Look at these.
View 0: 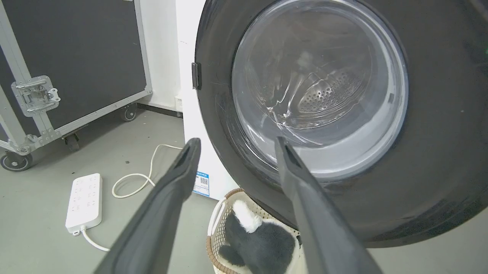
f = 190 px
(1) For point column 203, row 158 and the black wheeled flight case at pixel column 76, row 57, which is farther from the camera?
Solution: the black wheeled flight case at pixel column 76, row 57
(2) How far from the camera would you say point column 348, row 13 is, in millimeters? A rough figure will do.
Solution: 320 mm
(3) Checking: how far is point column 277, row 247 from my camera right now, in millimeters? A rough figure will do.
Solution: 443 mm
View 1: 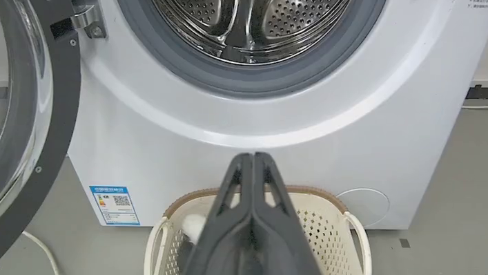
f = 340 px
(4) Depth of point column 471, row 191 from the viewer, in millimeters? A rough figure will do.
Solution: 733 mm
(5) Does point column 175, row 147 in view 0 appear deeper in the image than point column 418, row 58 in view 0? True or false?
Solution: true
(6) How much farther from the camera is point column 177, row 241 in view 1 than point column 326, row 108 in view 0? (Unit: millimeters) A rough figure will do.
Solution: 118 mm
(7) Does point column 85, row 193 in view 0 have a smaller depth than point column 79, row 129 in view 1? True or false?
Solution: false
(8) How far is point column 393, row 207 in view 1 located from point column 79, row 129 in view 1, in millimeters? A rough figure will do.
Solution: 544 mm
